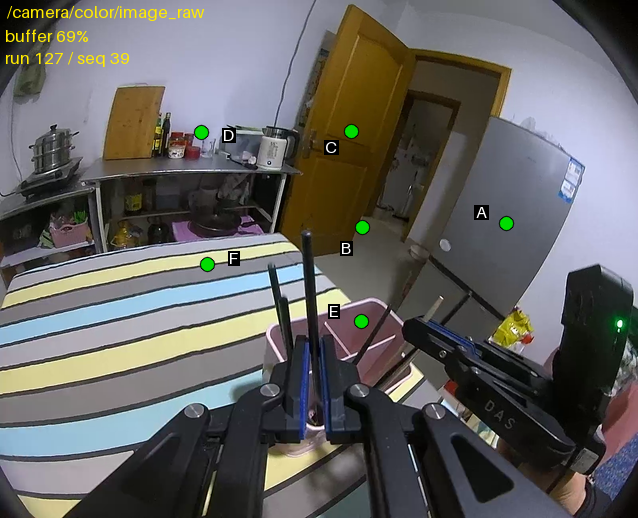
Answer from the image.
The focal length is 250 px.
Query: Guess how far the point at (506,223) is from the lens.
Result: around 0.777m
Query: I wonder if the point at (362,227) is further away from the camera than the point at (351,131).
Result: yes
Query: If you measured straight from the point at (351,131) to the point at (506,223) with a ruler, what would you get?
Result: around 1.182m
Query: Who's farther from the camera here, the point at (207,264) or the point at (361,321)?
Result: the point at (207,264)
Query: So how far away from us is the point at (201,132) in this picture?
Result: around 1.208m
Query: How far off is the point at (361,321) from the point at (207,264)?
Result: around 0.351m
